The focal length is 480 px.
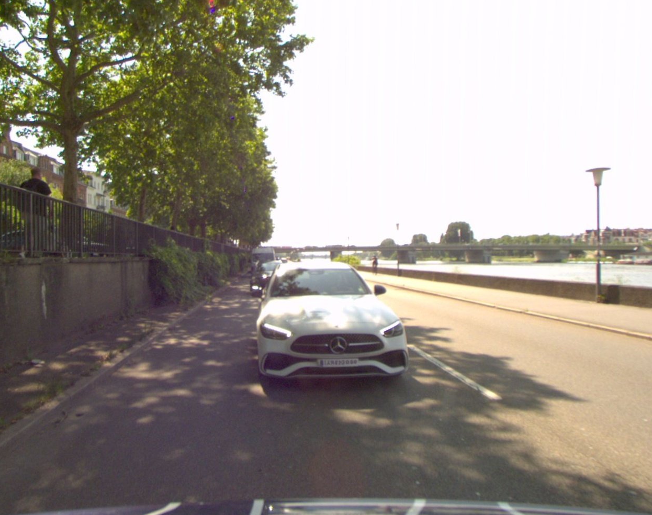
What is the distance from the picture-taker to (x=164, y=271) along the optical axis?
44.0ft

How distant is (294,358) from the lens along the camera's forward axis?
568 cm

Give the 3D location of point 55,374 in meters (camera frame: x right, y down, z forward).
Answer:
(-3.73, 1.60, 6.04)

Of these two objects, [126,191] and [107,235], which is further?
[126,191]

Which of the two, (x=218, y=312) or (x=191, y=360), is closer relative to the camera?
(x=191, y=360)

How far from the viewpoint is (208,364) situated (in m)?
7.39

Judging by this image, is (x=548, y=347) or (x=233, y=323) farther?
(x=233, y=323)

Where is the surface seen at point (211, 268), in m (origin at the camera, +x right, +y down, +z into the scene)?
(-6.09, 0.57, 24.09)

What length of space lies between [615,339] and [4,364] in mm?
10703

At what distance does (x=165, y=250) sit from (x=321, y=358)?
468 inches

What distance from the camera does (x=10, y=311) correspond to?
575 cm

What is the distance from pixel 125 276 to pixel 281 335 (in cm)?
698

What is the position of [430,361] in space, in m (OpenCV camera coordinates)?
(1.54, 1.62, 7.71)

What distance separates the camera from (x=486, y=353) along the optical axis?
845cm

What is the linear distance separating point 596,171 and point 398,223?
21.4 meters

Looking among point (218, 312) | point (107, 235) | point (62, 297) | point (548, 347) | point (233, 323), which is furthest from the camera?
point (218, 312)

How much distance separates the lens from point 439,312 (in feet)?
47.9

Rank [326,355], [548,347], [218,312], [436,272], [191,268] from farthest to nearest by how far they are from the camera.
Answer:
1. [436,272]
2. [191,268]
3. [218,312]
4. [548,347]
5. [326,355]

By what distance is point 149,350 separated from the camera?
8231 mm

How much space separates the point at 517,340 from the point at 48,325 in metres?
8.53

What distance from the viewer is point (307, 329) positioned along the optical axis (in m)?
5.84

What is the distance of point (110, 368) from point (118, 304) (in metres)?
4.16

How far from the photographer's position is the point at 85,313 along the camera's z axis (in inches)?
328
